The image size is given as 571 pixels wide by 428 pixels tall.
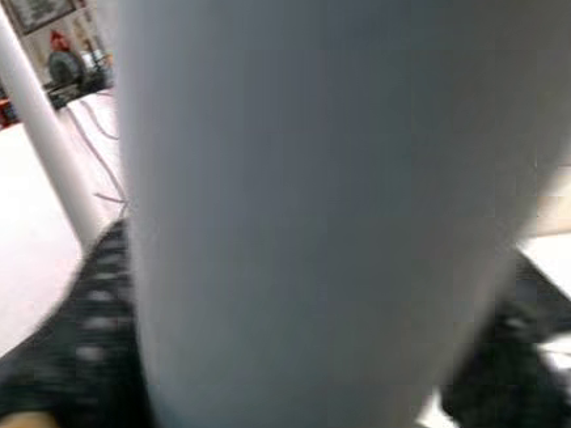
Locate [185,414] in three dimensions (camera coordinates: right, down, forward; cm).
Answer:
(-1.1, 2.2, 6.0)

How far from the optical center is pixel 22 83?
0.517 metres

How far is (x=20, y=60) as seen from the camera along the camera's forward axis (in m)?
0.513

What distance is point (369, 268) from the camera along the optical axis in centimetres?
5.1

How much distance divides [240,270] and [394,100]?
2.3cm

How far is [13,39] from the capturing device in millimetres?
509

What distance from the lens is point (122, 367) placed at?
0.198 ft

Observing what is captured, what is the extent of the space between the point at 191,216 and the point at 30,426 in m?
0.030

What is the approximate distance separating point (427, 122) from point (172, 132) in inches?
0.89

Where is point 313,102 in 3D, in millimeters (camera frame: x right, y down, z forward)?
(2, -9, 43)

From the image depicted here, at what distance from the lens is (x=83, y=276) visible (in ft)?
0.233

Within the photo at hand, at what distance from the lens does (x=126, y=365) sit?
0.199 ft

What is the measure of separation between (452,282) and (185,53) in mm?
34

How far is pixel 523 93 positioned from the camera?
43 mm

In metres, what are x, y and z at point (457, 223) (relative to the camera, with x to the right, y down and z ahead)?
(0.015, 0.001, 0.049)

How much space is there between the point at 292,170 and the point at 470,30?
0.018 meters

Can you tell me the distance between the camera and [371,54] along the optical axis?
4.1 cm
